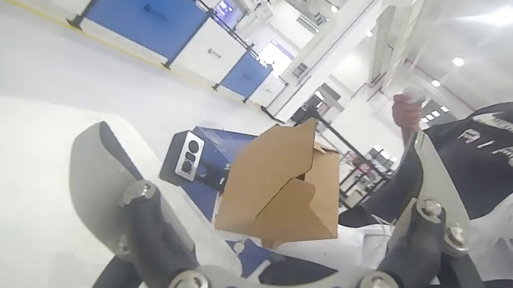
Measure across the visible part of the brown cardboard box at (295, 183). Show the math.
True size ≈ 10.4 cm
Endpoints: (226, 182), (338, 184)
Size in pixels = √((338 − 226)² + (184 − 182)²) = 112 px
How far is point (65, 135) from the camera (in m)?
0.56
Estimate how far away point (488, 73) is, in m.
6.37
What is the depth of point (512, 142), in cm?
64.3
